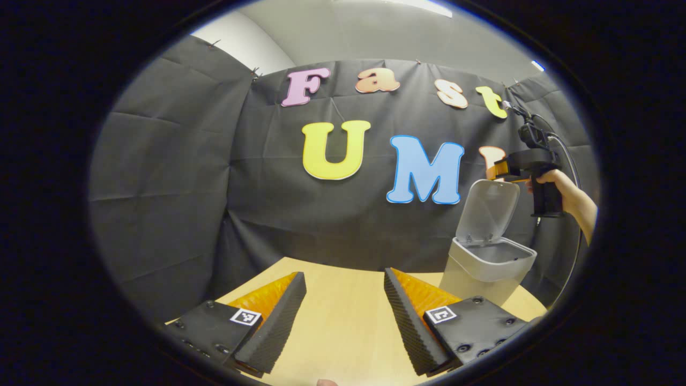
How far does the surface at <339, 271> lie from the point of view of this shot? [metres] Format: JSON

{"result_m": 0.740}

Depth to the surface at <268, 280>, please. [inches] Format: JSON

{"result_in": 23.4}

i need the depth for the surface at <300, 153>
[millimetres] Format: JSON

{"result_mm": 817}

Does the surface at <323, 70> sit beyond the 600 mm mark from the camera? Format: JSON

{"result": true}

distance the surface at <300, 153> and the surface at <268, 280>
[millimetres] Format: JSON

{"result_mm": 686}

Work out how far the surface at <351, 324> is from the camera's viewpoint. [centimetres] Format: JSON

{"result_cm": 37.8}

